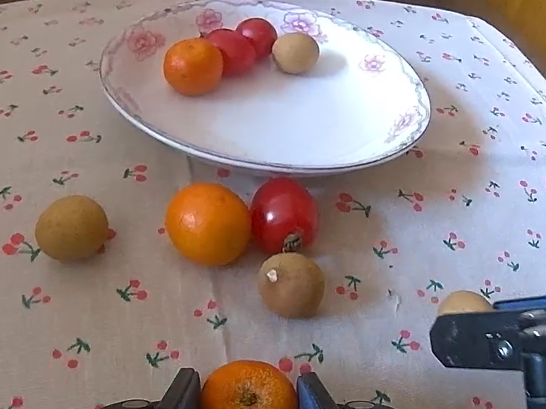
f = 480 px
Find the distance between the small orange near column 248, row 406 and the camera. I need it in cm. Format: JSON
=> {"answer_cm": 14.0}
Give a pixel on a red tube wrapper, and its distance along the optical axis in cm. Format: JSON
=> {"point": null, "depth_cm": null}
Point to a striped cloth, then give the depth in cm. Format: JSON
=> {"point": null, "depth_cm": null}
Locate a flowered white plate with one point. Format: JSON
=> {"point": [316, 139]}
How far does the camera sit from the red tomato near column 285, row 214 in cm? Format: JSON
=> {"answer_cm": 19.5}
